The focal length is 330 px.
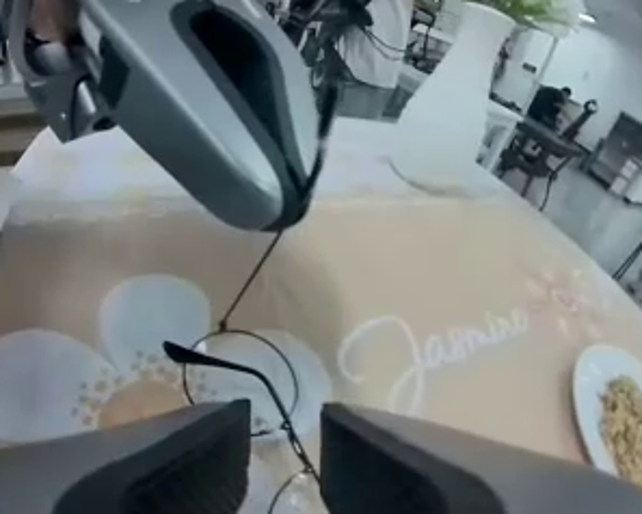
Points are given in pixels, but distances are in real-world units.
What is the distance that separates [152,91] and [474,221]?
1.140 ft

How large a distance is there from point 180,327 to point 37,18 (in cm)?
16.1

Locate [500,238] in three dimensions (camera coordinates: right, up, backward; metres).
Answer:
(0.197, 0.019, -0.335)

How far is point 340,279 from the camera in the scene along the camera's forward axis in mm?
226

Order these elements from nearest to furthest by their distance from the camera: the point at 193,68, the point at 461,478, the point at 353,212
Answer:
the point at 461,478, the point at 193,68, the point at 353,212

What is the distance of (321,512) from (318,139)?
0.153 m

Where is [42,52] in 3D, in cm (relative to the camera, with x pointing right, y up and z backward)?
(-11.8, 8.7, -9.5)

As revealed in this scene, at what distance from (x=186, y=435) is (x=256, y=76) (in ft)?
0.429

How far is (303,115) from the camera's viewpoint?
4.66 inches

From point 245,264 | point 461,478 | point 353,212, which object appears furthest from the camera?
point 353,212

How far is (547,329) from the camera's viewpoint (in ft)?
0.798

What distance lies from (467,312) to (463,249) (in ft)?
0.277

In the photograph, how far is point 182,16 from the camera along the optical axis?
92 millimetres

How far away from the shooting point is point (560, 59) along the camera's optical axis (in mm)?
3551

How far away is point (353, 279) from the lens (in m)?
0.230

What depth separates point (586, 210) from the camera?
3.117m

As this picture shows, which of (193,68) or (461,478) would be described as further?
(193,68)

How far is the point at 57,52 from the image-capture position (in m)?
0.099

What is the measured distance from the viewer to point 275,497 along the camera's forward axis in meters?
0.118

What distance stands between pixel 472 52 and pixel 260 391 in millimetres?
369

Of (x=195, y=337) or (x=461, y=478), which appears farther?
(x=195, y=337)

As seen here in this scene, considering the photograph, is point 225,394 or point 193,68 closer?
point 193,68

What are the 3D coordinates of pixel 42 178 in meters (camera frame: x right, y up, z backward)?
(-0.237, 0.066, -0.216)
